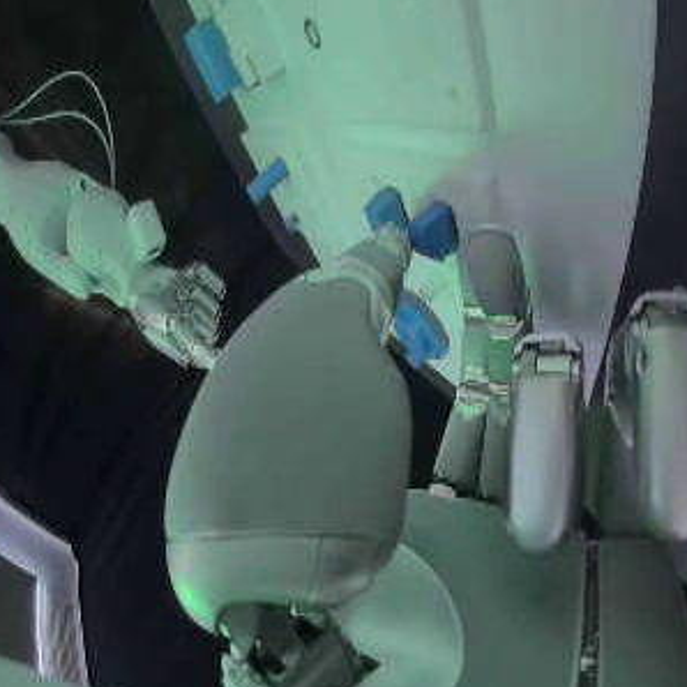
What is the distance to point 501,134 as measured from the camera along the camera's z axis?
8.9 cm

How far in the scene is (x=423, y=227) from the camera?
0.127 metres

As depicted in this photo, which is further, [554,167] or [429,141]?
[429,141]

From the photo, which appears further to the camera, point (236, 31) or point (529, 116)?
point (236, 31)

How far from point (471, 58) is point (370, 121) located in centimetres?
6.9

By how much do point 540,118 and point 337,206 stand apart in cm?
18.1

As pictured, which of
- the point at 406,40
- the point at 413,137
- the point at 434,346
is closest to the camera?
the point at 406,40

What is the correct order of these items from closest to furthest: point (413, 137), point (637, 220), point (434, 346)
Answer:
point (637, 220) < point (413, 137) < point (434, 346)

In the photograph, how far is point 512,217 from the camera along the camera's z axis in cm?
10.8

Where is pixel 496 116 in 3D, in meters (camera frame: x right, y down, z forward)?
(0.049, -0.062, 0.086)

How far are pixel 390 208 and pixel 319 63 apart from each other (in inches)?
2.88

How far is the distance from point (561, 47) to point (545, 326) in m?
0.104

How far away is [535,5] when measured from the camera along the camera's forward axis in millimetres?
53

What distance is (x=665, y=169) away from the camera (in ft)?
0.160

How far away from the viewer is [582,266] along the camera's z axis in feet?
0.303

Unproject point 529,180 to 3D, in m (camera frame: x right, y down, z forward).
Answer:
(0.064, -0.047, 0.092)

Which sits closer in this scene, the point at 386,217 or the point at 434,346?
the point at 386,217

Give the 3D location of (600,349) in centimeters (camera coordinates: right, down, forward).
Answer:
(11.2, 0.4, 10.7)

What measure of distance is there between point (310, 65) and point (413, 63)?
81 mm

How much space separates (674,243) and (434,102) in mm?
92

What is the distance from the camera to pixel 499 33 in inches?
2.62

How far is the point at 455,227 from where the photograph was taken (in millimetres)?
132

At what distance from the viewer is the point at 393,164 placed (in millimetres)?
147
